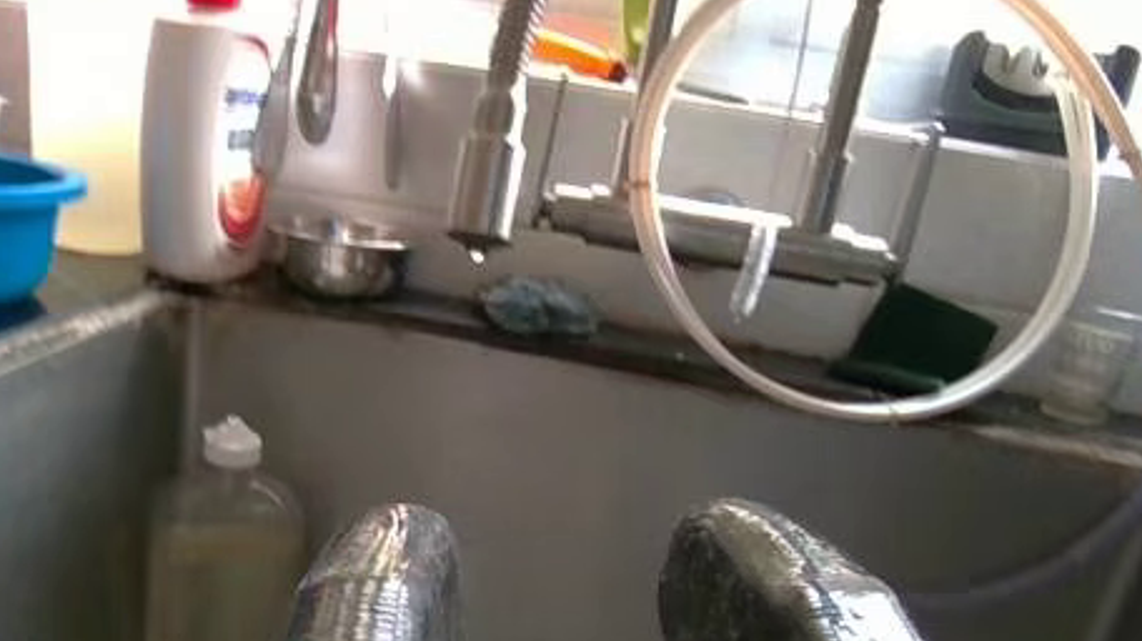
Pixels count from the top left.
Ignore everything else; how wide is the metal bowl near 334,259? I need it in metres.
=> 0.069
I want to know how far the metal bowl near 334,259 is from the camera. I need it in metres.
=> 0.548
